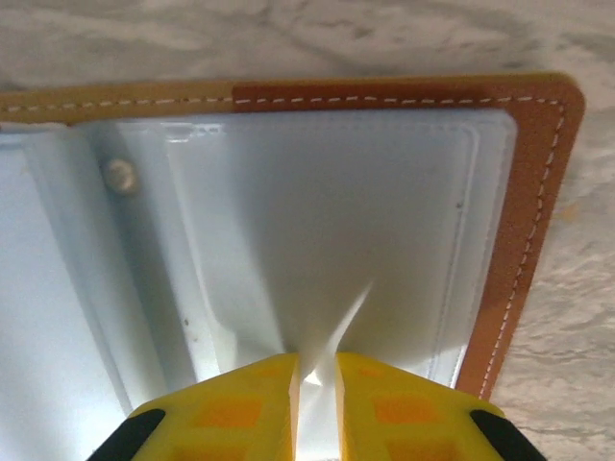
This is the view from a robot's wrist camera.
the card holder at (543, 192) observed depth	7.3 cm.
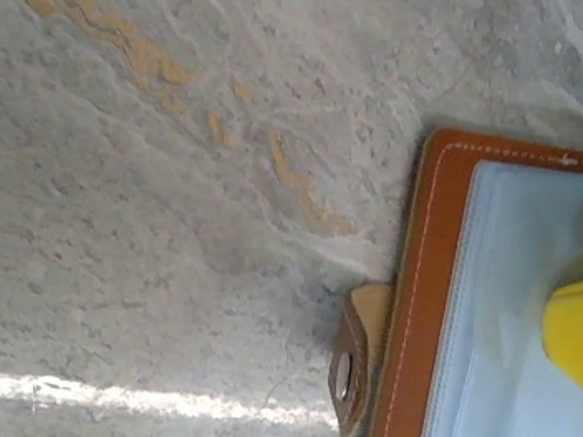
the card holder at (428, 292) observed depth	16.8 cm.
